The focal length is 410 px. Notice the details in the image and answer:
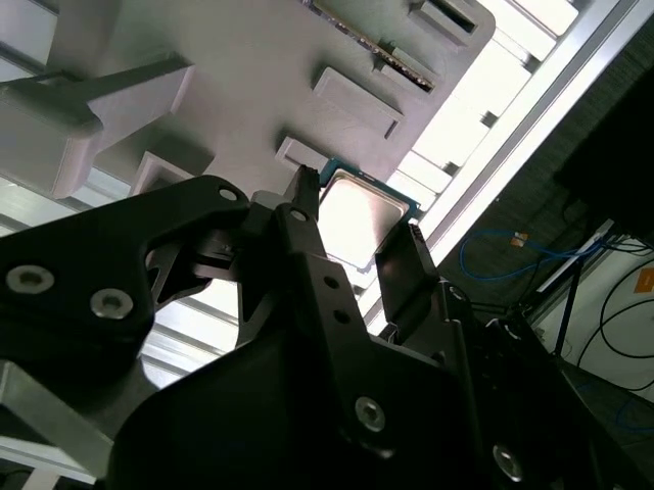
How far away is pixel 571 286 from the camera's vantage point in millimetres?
1123

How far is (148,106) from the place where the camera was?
202 mm

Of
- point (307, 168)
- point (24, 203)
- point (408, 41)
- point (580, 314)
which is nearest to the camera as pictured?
point (307, 168)

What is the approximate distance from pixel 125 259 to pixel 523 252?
54.45 inches

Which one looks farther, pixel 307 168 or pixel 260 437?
pixel 307 168

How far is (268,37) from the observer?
233 mm

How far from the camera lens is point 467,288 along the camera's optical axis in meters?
1.352

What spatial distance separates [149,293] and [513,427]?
72 mm

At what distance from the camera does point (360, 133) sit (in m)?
0.260

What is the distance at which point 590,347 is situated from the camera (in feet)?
4.330

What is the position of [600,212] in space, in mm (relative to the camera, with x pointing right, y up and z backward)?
(684, 74, -997)

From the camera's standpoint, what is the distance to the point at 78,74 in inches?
9.52

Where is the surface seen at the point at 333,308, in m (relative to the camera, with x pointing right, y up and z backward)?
(0.002, -0.014, -0.083)

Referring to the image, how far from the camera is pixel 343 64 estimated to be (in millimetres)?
240

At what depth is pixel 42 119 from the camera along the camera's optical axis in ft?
0.393

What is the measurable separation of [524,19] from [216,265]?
0.237 meters

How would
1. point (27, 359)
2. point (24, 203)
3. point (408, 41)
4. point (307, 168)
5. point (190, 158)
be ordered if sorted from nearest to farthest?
1. point (27, 359)
2. point (307, 168)
3. point (408, 41)
4. point (190, 158)
5. point (24, 203)

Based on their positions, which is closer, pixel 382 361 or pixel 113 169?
pixel 382 361

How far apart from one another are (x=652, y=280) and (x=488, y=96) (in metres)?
1.283

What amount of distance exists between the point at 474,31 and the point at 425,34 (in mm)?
30

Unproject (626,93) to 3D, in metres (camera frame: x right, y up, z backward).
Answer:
(0.789, 0.392, -1.048)

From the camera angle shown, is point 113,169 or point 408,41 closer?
point 408,41

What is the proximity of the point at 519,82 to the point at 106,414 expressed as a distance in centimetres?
28.0
